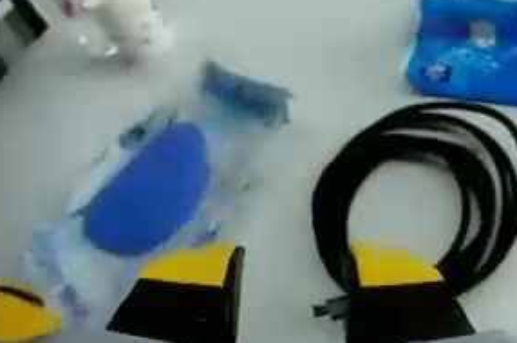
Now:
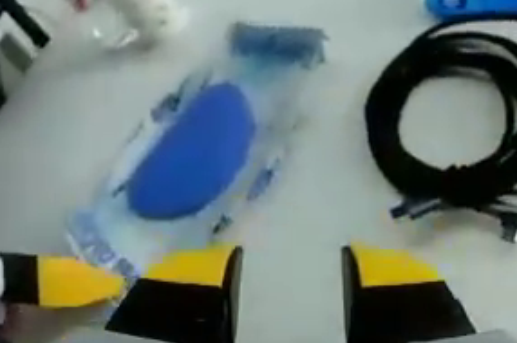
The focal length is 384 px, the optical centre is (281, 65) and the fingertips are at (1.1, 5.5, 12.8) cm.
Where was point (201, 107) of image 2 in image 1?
[164, 144]
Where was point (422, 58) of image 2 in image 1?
[382, 142]
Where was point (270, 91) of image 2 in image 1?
[232, 141]
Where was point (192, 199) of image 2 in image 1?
[141, 238]
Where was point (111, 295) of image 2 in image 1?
[53, 329]
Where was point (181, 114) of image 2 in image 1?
[145, 147]
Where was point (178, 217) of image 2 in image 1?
[125, 254]
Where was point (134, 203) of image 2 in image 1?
[89, 230]
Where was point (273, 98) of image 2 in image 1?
[234, 150]
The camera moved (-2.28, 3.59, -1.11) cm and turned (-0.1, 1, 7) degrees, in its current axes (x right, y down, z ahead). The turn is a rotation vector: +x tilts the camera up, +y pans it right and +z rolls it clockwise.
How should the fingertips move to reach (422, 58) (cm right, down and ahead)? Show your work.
Same point in image 1: (382, 142)
Lens distortion: small
With the camera's turn undone = (382, 142) rotated by (0.1, -1, -7) degrees = (383, 129)
Disparity in y = 129 - 58 = 71 px
Pixels from centre = 129 - 65 = 64 px
Depth = (focal length * move down - pixels from centre * move ahead) / disparity = (384 * 3.59 - 64 * (-1.11)) / 71 = (1378.56 - (-71.04)) / 71 = 1449.6 / 71 = 20.4 cm
Right of the camera ≈ 7.8 cm
Down from the camera ≈ -0.4 cm
From the fingertips = (right, down, depth) - fingertips = (7.8, -0.4, 20.4) - (1.1, 5.5, 12.8) = (6.7, -5.9, 7.6) cm
Between the fingers? no
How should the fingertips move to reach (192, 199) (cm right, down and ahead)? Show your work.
Same point in image 1: (141, 238)
Lens distortion: too large to triangulate
Depth ≈ 21.4 cm
Right of the camera ≈ -5.3 cm
Down from the camera ≈ 8.0 cm
From the fingertips = (right, down, depth) - fingertips = (-5.3, 8.0, 21.4) - (1.1, 5.5, 12.8) = (-6.4, 2.5, 8.6) cm
Between the fingers? no
